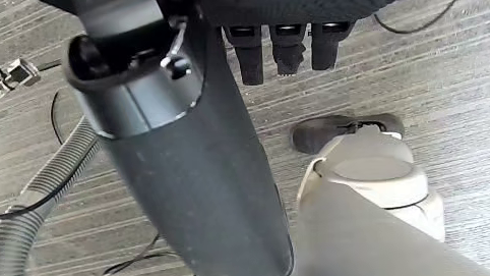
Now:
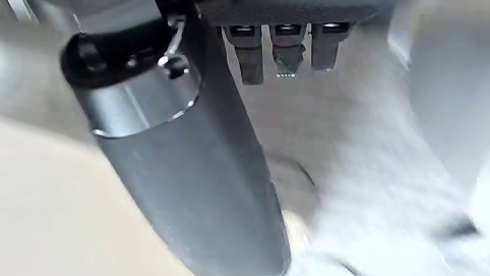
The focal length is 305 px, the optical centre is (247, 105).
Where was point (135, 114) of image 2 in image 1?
moved
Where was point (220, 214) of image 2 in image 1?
moved
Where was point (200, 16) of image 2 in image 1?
on the gripper
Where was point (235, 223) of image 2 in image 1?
moved
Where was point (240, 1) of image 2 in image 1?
on the gripper
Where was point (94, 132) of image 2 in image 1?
on the gripper
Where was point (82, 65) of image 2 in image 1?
on the gripper
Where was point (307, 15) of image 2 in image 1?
on the gripper
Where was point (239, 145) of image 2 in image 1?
on the gripper
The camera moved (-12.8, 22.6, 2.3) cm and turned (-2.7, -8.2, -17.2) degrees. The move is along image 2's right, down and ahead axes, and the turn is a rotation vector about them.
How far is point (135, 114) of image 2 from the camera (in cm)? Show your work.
Match in image 1: it moved, so can't triangulate
Depth by eye ≈ 6.3 cm
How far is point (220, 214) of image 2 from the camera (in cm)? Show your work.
Match in image 1: it moved, so can't triangulate
Depth by eye ≈ 8.4 cm
